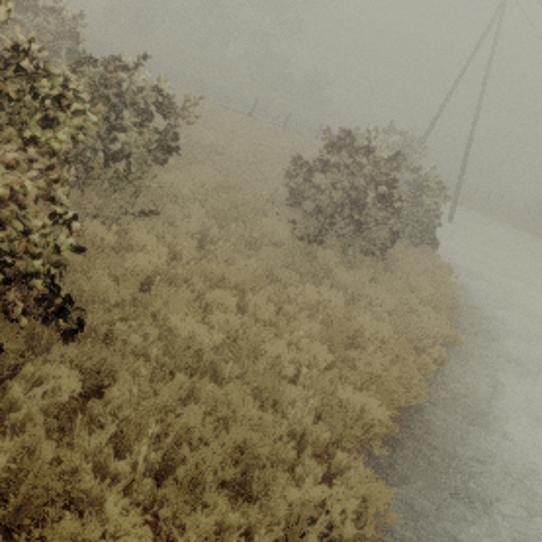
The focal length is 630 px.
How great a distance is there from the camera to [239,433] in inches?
233

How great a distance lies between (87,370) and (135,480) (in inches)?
46.9

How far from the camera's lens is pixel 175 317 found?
7325mm

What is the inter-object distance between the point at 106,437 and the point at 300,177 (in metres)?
10.1

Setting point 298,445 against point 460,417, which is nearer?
point 298,445

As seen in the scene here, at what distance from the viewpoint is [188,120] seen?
32.1ft

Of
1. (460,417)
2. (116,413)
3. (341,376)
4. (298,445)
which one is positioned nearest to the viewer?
(116,413)

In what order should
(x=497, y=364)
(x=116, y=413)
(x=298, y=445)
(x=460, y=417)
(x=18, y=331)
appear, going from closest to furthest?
(x=116, y=413)
(x=18, y=331)
(x=298, y=445)
(x=460, y=417)
(x=497, y=364)

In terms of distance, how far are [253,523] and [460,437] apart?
483cm

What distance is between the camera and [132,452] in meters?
5.87

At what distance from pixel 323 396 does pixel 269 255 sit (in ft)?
14.8

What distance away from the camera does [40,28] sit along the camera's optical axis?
13789 millimetres

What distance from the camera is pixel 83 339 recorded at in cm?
725

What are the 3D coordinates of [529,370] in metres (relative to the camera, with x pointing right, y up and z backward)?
(5.79, -2.14, -13.96)

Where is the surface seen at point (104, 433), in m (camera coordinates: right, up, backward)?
(-1.32, -1.26, -5.59)

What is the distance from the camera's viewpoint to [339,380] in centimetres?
870

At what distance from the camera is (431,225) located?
18069 millimetres

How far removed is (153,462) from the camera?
5.84m

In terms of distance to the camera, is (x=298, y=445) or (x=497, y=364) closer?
(x=298, y=445)

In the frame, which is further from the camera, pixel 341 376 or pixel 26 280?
pixel 341 376

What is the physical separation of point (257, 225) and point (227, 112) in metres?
12.9

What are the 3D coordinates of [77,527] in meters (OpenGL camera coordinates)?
(-1.22, -1.61, -4.58)
